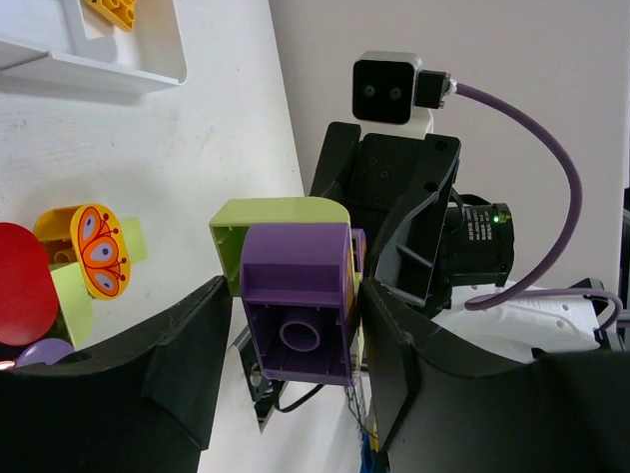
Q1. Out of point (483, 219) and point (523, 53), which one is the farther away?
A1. point (523, 53)

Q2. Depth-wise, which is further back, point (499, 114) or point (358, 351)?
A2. point (499, 114)

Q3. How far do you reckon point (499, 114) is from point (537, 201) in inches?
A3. 6.6 inches

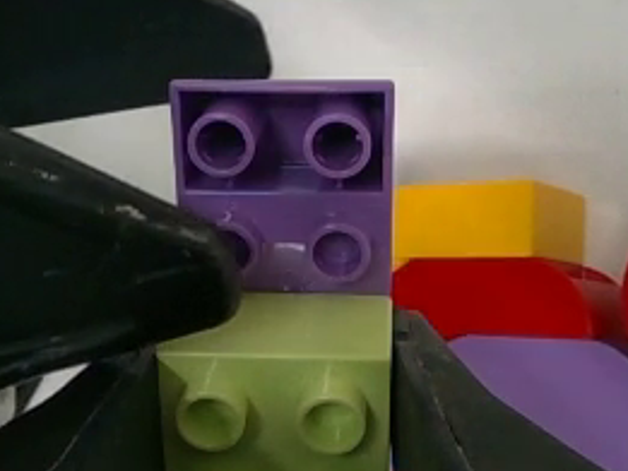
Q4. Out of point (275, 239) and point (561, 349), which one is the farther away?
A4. point (561, 349)

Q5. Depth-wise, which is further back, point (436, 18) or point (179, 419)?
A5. point (436, 18)

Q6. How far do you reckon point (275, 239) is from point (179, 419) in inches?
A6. 1.2 inches

